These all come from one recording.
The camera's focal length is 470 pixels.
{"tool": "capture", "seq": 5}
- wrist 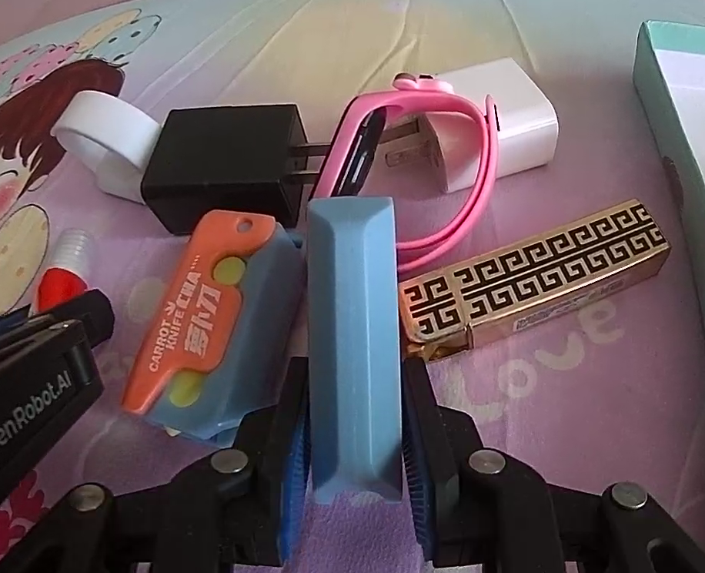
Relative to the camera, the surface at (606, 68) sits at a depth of 17.2 cm.
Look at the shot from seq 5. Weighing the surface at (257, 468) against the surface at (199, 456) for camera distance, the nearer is the surface at (257, 468).
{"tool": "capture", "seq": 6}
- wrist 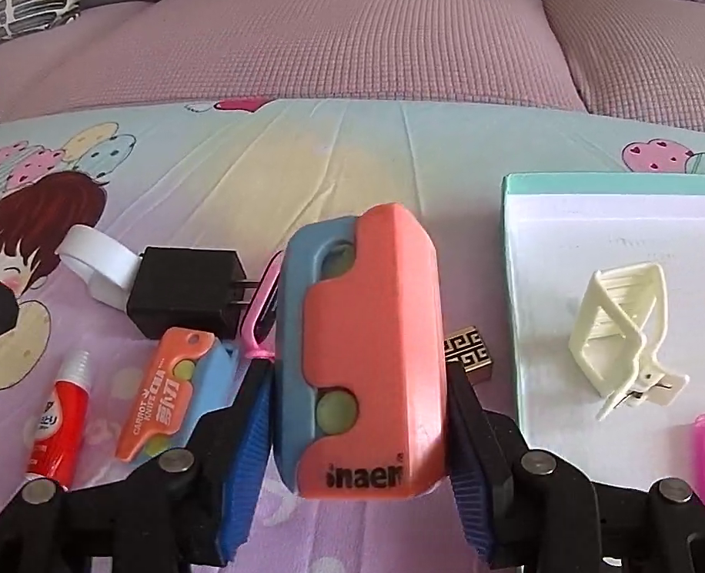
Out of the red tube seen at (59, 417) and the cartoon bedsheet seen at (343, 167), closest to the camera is the red tube.
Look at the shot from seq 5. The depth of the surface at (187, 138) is 15.4 cm.
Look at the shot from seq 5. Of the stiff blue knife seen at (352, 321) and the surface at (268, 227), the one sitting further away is the surface at (268, 227).
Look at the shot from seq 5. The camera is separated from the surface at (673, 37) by 13.6 cm.
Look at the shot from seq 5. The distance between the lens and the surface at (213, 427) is 11.4 cm.
